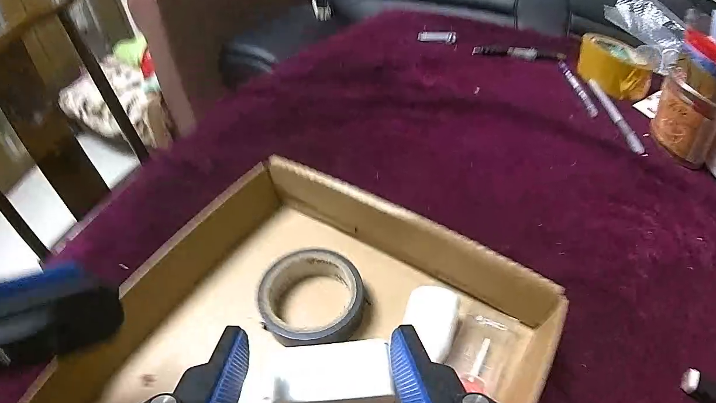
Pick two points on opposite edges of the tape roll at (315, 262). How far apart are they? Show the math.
Actual size ≈ 5.7 cm
Opposite edges: (257, 300), (364, 292)
Size in pixels = sqrt((364 - 257)^2 + (300 - 292)^2) = 107 px
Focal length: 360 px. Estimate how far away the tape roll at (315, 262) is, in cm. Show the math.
Depth = focal length * actual size / size in pixels = 360 * 5.7 / 107 = 19.2 cm
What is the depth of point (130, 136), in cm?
77.9
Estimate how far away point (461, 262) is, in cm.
17.8
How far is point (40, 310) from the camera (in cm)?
7.4
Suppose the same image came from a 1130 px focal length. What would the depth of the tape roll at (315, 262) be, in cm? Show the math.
Depth = focal length * actual size / size in pixels = 1130 * 5.7 / 107 = 60.2 cm
